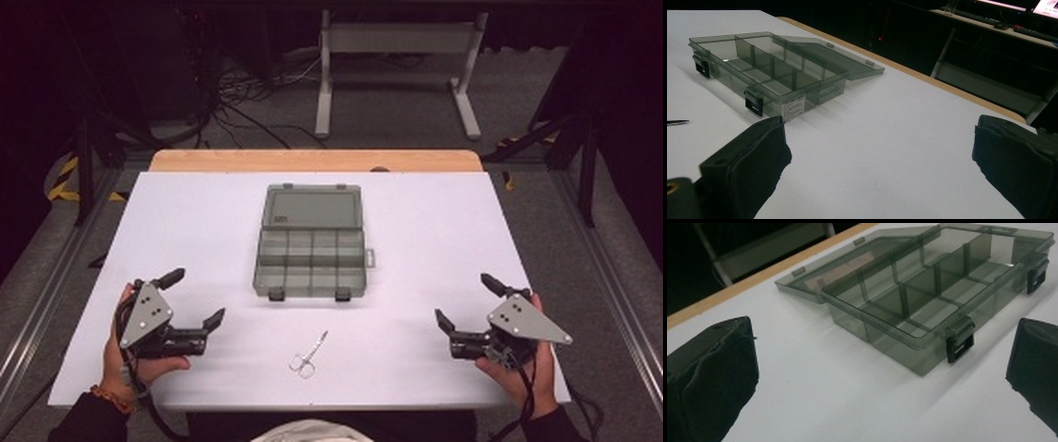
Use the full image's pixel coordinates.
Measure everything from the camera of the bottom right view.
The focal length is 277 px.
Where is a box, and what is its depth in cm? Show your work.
Position in the image: (940, 296)
Opposite edges: (846, 329), (1045, 231)
Span in the image = sqrt((1045 - 846)^2 + (329 - 231)^2) = 222 px
Actual span ≈ 21.9 cm
Depth = focal length * actual span / span in the image = 277 * 21.9 / 222 = 27.3 cm
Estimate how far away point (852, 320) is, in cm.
25.8
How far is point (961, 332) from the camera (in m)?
0.205
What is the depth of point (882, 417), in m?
0.193
